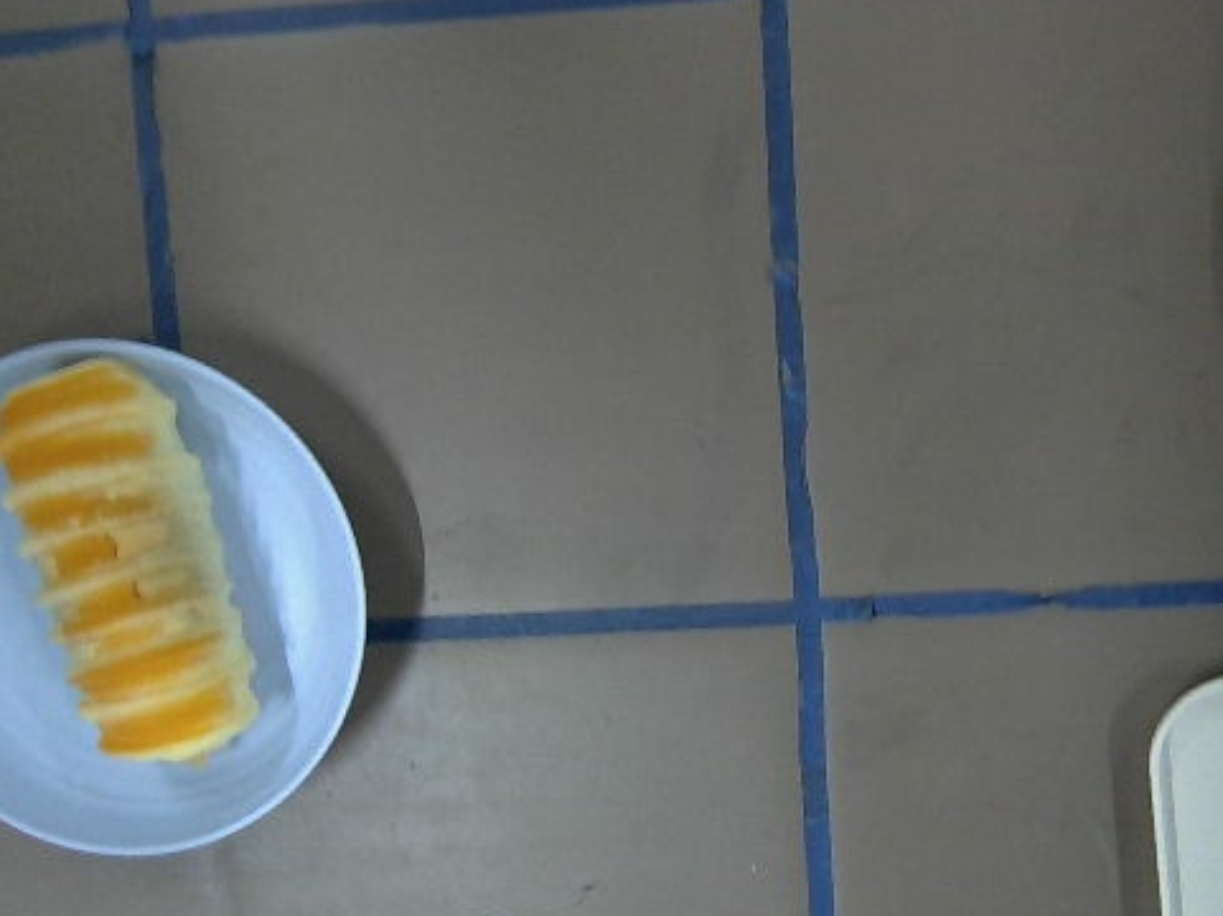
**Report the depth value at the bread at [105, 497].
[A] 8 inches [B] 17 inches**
B

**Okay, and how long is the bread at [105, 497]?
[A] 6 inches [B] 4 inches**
A

